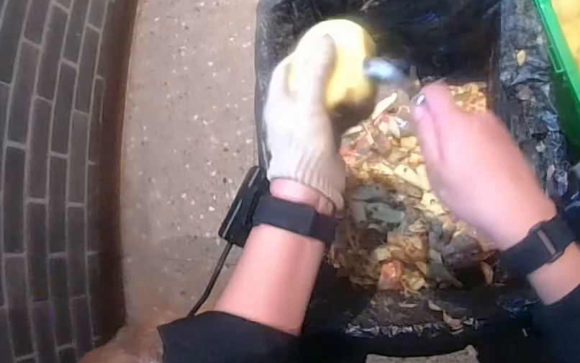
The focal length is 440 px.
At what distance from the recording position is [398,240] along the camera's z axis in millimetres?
633

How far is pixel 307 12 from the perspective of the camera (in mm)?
599

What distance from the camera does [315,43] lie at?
326 millimetres

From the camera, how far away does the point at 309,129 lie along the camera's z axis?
1.052ft

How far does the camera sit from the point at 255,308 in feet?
1.072

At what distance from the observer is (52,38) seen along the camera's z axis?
75.9 centimetres

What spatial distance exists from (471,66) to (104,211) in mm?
827

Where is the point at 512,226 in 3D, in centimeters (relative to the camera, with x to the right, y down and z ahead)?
(13.9, 3.3, 25.6)

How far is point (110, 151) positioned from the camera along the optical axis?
98.3cm

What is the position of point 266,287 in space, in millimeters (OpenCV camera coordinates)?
(-19, 80, 327)

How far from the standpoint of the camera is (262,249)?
12.86 inches

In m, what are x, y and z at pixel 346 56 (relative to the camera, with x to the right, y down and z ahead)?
(0.043, -0.097, 0.332)

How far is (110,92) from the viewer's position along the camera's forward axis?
985 millimetres
